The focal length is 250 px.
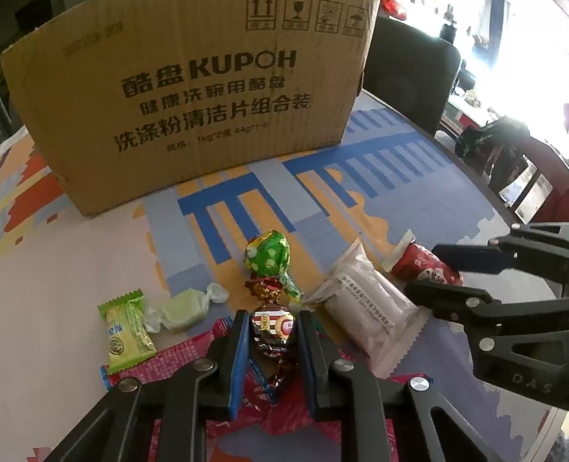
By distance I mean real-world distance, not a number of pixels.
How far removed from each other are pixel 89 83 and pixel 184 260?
118 mm

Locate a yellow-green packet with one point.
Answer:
(127, 330)

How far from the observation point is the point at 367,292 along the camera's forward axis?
0.109 m

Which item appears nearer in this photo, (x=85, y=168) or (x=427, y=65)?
(x=85, y=168)

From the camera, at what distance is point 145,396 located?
0.186ft

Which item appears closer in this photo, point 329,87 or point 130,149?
point 130,149

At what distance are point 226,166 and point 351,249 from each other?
0.369ft

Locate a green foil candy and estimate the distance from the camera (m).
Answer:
[268,253], 0.121 m

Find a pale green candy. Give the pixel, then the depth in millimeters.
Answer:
(186, 310), 114 millimeters

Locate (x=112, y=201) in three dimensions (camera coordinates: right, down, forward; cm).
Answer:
(-12.5, -2.4, 15.2)

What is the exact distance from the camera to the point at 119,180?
14.1 cm

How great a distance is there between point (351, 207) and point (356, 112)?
0.159m

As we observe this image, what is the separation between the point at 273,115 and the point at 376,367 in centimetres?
16.4

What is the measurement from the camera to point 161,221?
0.510ft

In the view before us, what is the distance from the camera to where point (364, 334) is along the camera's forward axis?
0.104 m

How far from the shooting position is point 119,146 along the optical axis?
123 millimetres

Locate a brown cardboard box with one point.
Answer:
(194, 87)

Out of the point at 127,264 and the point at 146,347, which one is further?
the point at 127,264

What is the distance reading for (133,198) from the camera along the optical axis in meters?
0.160

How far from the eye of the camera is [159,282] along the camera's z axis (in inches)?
5.14

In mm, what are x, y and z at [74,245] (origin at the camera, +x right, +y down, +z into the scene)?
(-155, 7, 138)
